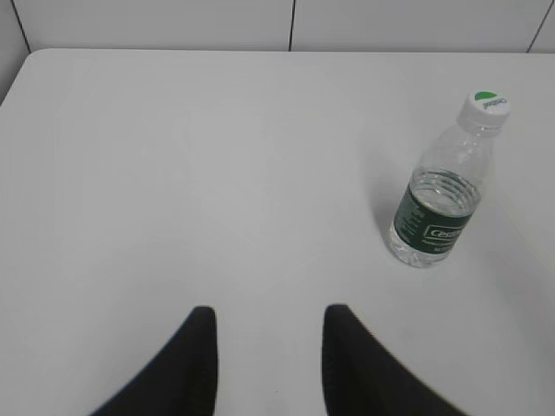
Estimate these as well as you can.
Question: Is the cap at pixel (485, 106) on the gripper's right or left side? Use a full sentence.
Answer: Measured against the claw, the cap at pixel (485, 106) lies right.

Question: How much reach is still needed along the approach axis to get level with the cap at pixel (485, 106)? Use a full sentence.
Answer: Moving straight along its axis, the tool tip reaches the level of the cap at pixel (485, 106) after 24.6 cm.

